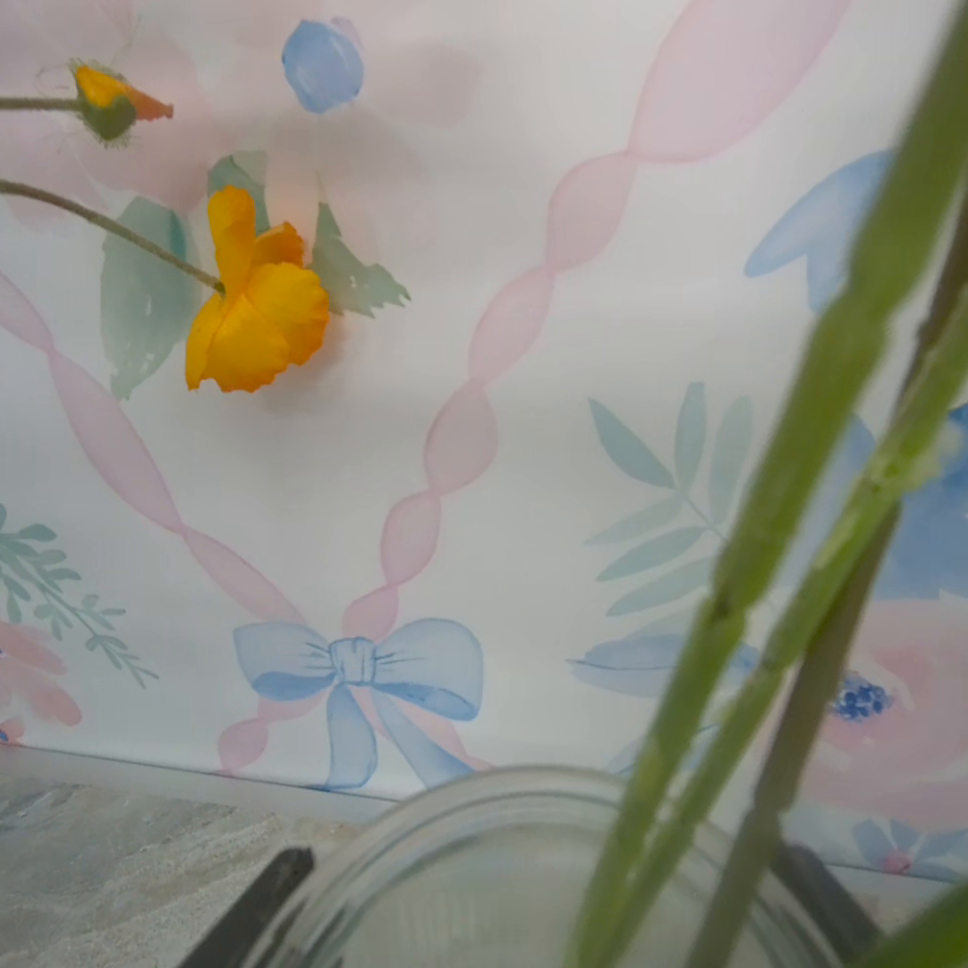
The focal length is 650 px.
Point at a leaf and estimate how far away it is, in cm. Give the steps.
Position in the image: (625, 449)
Edges: (593, 417), (663, 487)
Apparent size = √((663 - 593)² + (487 - 417)²) = 99 px
Real size ≈ 4.2 cm
Depth = focal length · real size / apparent size = 650 · 4.2 / 99 = 27.6 cm
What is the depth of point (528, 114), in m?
0.228
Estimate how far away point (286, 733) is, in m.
0.383
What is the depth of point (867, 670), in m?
0.295
